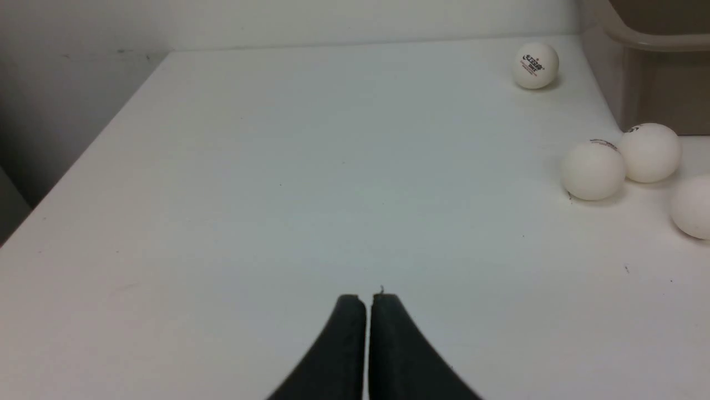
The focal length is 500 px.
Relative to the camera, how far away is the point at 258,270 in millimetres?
320

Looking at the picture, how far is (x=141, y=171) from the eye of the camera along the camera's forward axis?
0.413 meters

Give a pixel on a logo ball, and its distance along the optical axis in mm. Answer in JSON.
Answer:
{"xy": [535, 66], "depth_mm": 431}

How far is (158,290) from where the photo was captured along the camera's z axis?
0.315m

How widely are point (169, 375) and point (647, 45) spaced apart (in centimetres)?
34.2

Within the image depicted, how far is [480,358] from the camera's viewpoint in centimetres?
26.1

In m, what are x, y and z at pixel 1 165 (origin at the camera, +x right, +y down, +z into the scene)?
(-0.567, -0.065, 0.801)

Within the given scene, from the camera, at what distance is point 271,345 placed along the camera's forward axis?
0.277 metres

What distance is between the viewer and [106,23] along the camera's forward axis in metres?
0.590

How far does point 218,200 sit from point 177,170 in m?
0.061

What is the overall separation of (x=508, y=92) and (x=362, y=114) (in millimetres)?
134

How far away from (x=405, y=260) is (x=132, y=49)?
0.476 metres

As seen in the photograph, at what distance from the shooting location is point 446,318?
0.920 feet

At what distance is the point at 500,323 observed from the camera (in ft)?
0.904

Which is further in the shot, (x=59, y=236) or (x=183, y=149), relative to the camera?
(x=183, y=149)

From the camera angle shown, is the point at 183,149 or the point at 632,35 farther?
the point at 183,149

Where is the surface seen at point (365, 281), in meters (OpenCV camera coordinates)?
(0.005, 0.046, 0.306)

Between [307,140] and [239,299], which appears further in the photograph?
[307,140]
